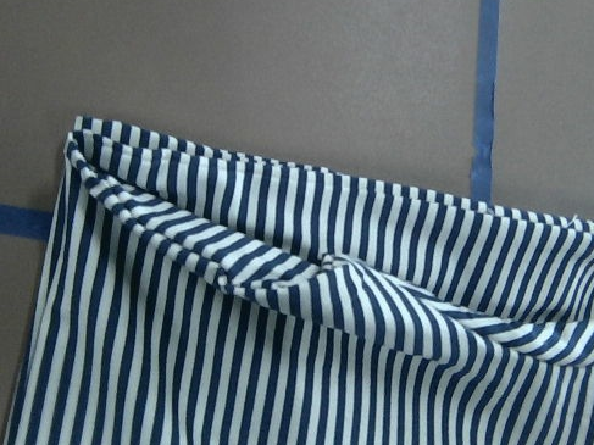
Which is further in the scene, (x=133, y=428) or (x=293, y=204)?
(x=293, y=204)

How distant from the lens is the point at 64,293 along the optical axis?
19.1 cm

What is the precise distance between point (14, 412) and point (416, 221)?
0.15 metres

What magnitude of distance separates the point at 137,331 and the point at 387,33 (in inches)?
6.14

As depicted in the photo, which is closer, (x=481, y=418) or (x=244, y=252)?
(x=244, y=252)

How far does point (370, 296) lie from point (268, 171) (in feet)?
0.19

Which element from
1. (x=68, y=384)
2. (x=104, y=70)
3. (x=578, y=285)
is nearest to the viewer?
(x=68, y=384)

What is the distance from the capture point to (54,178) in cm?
20.0

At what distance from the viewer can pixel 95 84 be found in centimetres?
20.7

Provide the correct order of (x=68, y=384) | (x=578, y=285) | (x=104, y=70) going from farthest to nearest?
(x=578, y=285)
(x=104, y=70)
(x=68, y=384)

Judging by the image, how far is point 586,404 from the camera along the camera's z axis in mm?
229

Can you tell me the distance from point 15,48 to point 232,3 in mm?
82

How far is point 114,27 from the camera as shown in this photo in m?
0.21

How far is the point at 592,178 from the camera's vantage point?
0.26 m

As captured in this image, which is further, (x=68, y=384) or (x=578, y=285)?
(x=578, y=285)

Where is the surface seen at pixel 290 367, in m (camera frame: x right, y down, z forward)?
(-0.002, 0.052, 0.205)

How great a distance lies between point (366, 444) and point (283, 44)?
0.16 m

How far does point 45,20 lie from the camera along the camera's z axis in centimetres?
20.6

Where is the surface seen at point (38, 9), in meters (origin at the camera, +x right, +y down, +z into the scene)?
(-0.094, -0.078, 0.206)

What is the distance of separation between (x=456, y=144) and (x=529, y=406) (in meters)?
0.11

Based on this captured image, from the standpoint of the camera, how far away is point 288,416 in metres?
0.20

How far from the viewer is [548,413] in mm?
223

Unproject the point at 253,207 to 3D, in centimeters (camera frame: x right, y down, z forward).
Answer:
(-1.6, -0.5, 20.7)
